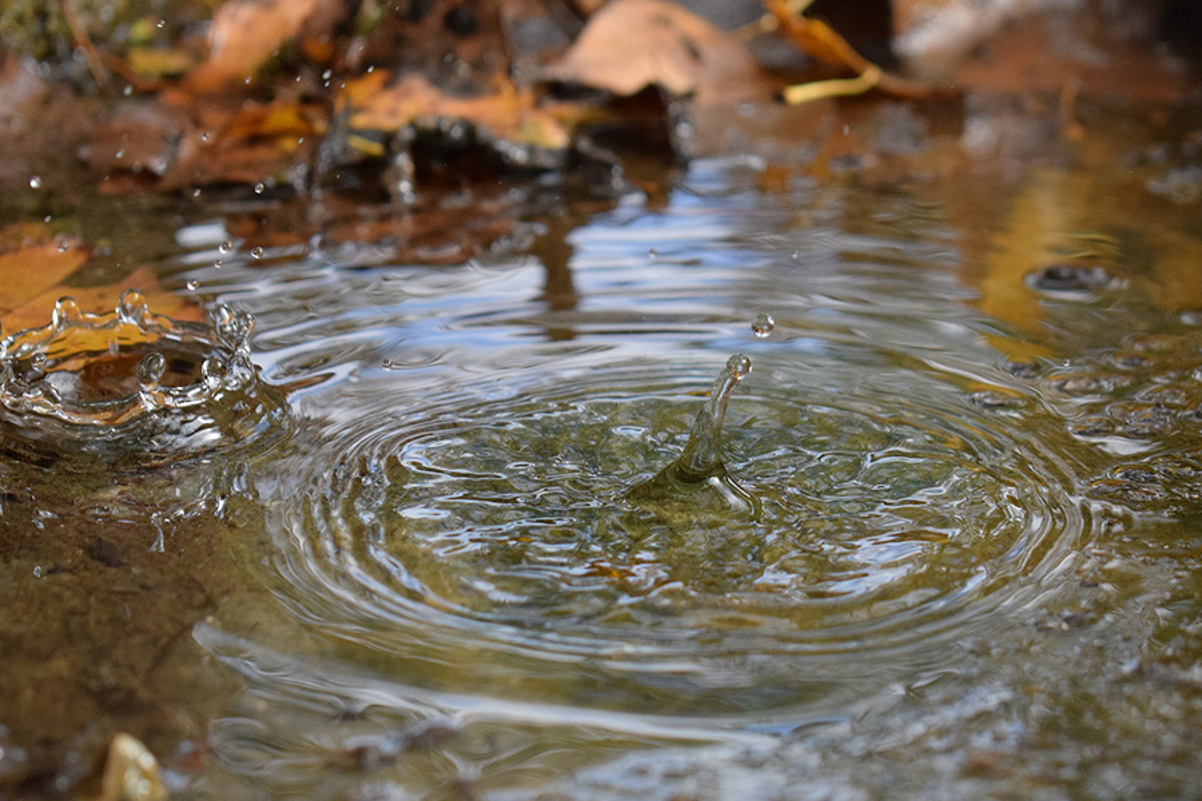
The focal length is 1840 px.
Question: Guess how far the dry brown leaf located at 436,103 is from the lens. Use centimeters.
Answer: Looks like 56.4 centimetres.

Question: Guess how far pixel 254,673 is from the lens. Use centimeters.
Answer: Looks like 33.7 centimetres.

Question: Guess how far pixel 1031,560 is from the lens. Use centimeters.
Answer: Looks like 35.9 centimetres.

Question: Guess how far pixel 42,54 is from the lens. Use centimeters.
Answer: Looks like 63.0 centimetres.

